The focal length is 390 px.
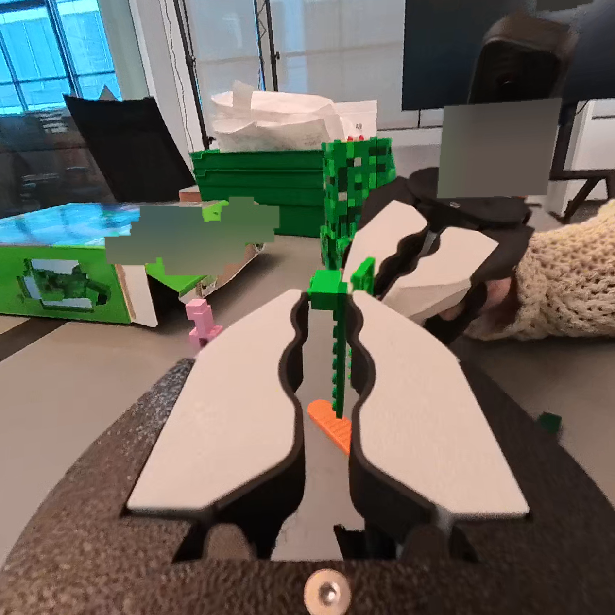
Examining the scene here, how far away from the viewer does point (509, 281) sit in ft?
0.845

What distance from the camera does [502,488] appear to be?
64 mm

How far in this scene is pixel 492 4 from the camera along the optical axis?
2.284 metres

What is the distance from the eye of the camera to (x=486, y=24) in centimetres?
231.7

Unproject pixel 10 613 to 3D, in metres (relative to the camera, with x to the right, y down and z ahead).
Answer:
(-0.038, 0.040, 0.051)

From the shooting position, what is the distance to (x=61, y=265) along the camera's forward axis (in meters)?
0.373

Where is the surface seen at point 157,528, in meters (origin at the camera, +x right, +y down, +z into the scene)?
(-0.023, 0.034, 0.060)

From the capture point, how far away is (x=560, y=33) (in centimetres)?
18.0

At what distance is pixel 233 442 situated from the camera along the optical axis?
0.074 metres

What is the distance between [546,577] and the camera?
0.170ft

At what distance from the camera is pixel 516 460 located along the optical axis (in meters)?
0.068

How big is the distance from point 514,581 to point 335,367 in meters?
0.107

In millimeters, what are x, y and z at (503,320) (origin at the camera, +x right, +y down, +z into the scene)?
(146, 11, 281)
